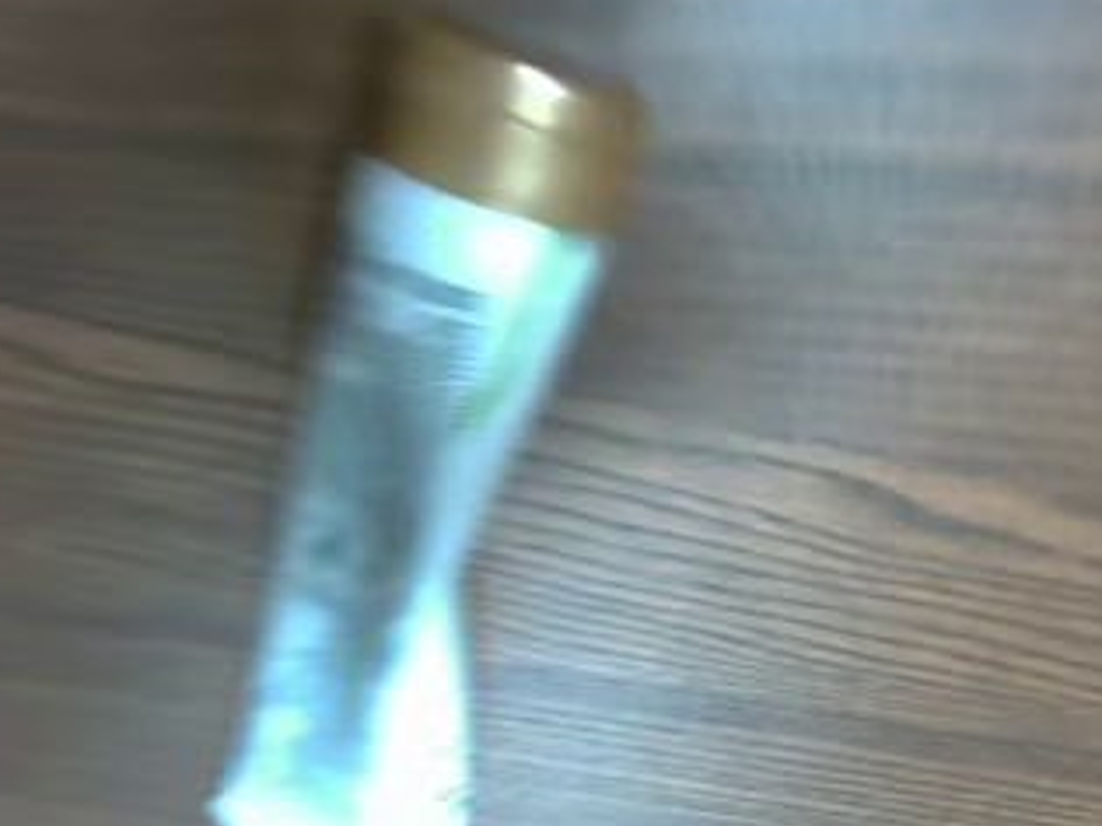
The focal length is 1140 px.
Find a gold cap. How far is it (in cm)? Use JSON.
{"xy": [505, 131], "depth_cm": 19.6}
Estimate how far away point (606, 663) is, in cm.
29.9
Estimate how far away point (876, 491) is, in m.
0.285
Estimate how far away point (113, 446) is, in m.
0.265
